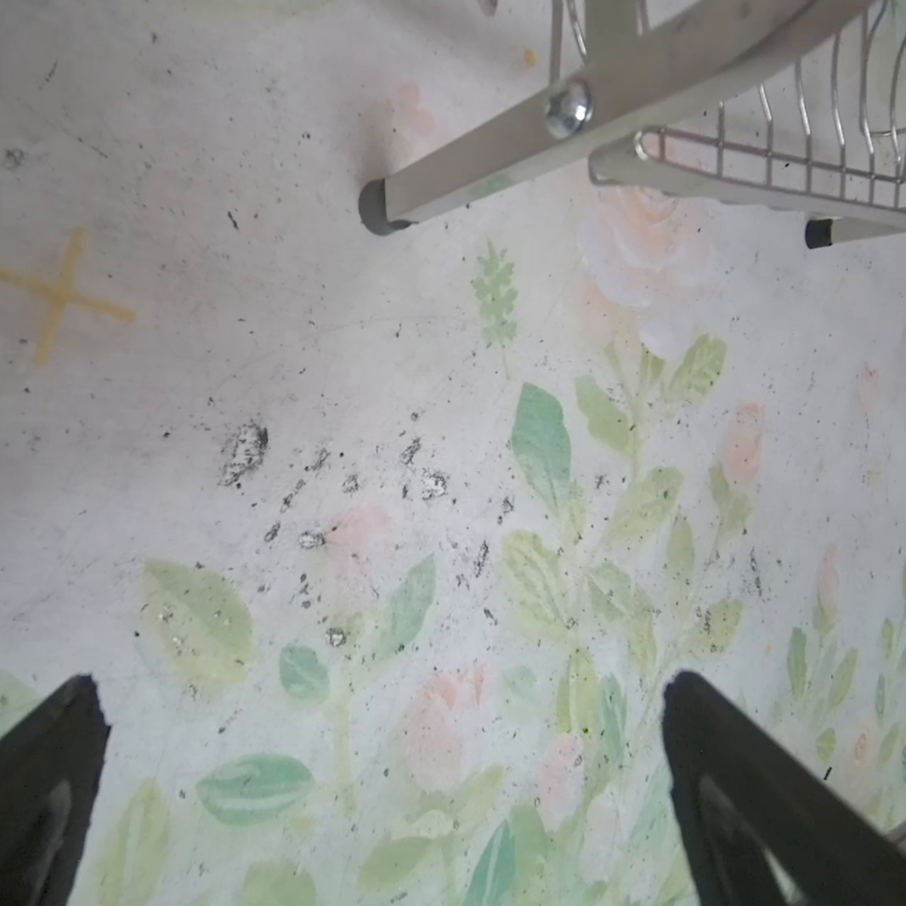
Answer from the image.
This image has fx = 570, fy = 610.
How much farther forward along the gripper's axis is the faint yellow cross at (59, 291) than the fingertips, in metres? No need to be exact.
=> 0.07
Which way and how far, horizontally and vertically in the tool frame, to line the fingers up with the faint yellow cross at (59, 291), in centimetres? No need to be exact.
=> 8 left, 5 up
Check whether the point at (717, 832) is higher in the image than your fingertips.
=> no
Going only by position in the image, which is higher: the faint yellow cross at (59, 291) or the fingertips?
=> the faint yellow cross at (59, 291)
